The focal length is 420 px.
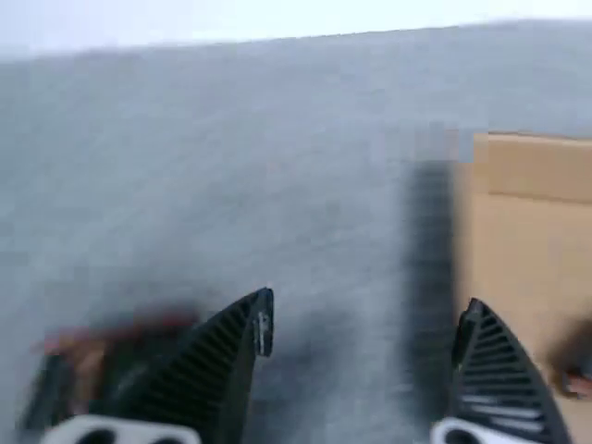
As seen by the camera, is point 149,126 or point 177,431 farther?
point 149,126

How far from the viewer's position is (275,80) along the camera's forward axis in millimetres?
363

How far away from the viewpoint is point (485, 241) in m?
0.23

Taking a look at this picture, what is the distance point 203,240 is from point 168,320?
0.05m

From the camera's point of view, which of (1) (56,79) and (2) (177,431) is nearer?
(2) (177,431)

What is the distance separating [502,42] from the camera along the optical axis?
0.37 meters

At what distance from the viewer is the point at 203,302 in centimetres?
22.6

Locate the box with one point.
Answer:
(536, 212)

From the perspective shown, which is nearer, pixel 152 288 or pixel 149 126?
pixel 152 288

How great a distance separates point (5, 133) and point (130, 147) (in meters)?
0.12

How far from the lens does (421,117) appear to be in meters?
0.31

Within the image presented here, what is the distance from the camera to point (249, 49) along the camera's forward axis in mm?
402

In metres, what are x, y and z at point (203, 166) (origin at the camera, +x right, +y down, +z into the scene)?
(-0.075, -0.040, 0.298)

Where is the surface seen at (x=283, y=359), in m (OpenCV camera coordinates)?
(-0.012, 0.066, 0.203)

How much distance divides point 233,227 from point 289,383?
0.339 feet

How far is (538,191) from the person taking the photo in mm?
247

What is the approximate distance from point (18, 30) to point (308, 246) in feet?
1.32

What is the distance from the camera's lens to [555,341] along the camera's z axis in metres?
0.20
